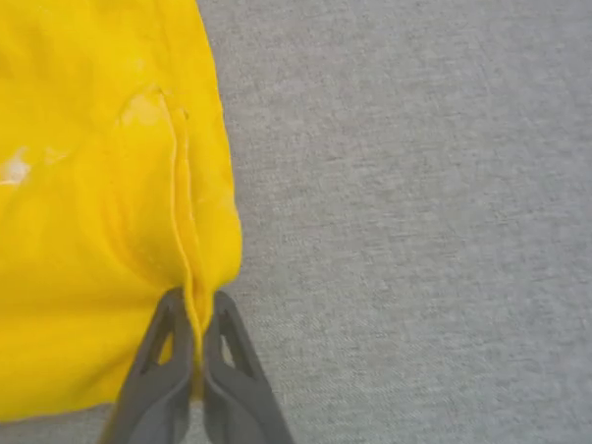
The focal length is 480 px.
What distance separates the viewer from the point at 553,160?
0.201 metres

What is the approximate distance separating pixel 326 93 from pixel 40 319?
0.455 feet

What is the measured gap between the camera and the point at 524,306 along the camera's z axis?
0.573 ft

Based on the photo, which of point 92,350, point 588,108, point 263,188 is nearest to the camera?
point 92,350

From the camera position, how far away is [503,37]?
8.90 inches

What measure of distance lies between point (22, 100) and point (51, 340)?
0.107m

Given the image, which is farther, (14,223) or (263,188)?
(263,188)

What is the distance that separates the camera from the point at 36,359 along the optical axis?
0.445 ft

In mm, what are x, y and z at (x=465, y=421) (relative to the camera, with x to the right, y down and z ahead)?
(50, 60, 157)

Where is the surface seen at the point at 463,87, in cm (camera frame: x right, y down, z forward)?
(6.3, -5.1, 21.2)

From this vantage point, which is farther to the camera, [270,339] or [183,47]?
[183,47]

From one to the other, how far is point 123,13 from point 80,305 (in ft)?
0.441

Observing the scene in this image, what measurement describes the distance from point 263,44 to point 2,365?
16.5cm

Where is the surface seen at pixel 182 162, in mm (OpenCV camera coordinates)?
(-34, -18, 144)

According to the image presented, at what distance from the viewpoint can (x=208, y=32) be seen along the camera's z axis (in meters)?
0.218

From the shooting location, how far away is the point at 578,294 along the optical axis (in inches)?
7.04

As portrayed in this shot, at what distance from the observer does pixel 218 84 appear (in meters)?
0.204

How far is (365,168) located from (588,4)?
0.129 m

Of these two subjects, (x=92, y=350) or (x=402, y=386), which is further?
(x=402, y=386)

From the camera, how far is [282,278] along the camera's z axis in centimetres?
16.8

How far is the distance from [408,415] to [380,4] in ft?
0.558

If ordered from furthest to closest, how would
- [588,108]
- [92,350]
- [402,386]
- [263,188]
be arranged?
[588,108]
[263,188]
[402,386]
[92,350]

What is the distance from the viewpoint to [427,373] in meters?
0.162
